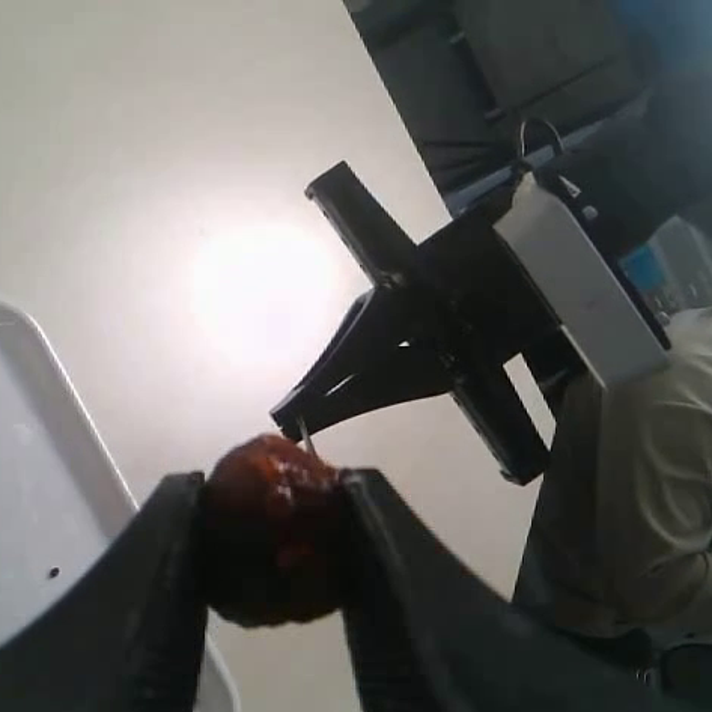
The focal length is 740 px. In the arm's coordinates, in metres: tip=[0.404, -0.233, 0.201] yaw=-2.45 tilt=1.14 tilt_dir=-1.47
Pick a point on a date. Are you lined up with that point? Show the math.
Date: pixel (274, 548)
Going straight down, the gripper lands at: (274, 524)
Offset right in the picture: about -0.009 m
Offset up in the picture: about -0.007 m
Picture right, in the arm's axes = (cos(yaw), sin(yaw)) = (cos(-2.45), sin(-2.45)) = (-0.770, -0.638)
Picture up, in the arm's axes = (-sin(yaw), cos(yaw)) = (0.638, -0.770)
Move = offset right * picture right + offset up * picture up = -0.009 * (-0.770, -0.638) + (-0.007) * (0.638, -0.770) = (0.002, 0.011) m
New position = tip + move = (0.404, -0.233) + (0.002, 0.011) = (0.406, -0.222) m
Length of the move = sqrt(0.002^2 + 0.011^2) = 0.011 m
Lined up (within 0.02 m)? 0.011 < 0.02, so yes
